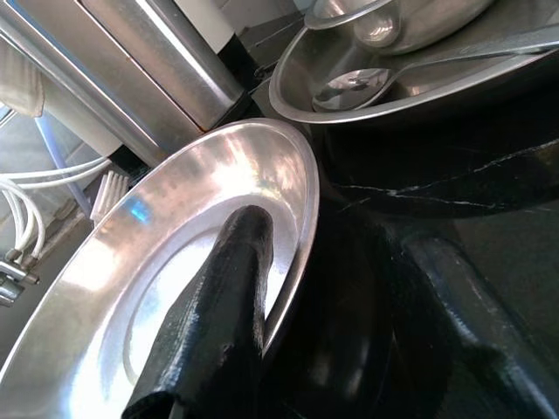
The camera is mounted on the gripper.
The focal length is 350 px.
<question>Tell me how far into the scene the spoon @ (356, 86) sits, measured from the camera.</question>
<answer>7.2 in</answer>
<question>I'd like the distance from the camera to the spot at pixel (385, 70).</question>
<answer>7.1 in</answer>
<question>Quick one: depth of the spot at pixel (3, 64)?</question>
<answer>12.0 in</answer>
